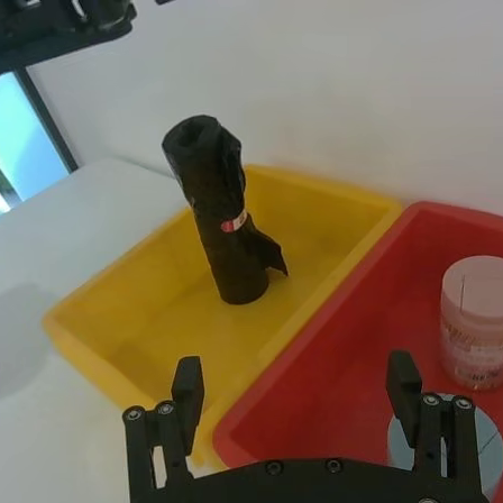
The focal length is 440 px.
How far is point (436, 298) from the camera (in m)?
0.351
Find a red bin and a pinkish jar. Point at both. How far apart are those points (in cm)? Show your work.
Red bin: at (298, 387), depth ≈ 27.3 cm
Pinkish jar: at (485, 319), depth ≈ 24.2 cm
Offset across the image ≈ 11.1 cm
Depth offset = 27.3 - 24.2 = 3.1 cm
Total distance = sqrt(offset across the image^2 + depth offset^2) = sqrt(11.1^2 + 3.1^2) = 11.5 cm
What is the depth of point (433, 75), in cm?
28.5
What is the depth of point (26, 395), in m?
0.378
